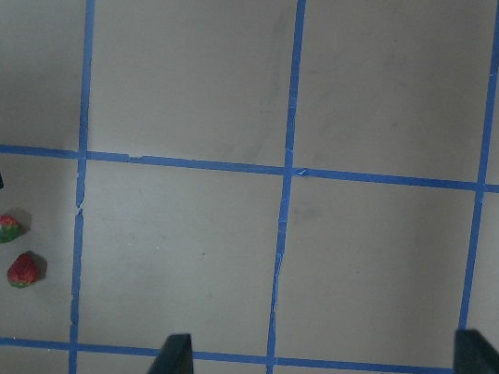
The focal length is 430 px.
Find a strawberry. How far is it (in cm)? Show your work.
Location: (5, 229)
Endpoints: (4, 214), (4, 242)
Apparent size = 242 − 214 = 28 px
True size ≈ 3.3 cm
Distance from the camera = focal length × true size / apparent size = 430 × 3.3 / 28 = 50.7 cm
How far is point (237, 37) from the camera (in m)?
0.501
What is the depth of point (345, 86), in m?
0.511
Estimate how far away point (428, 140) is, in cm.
52.0
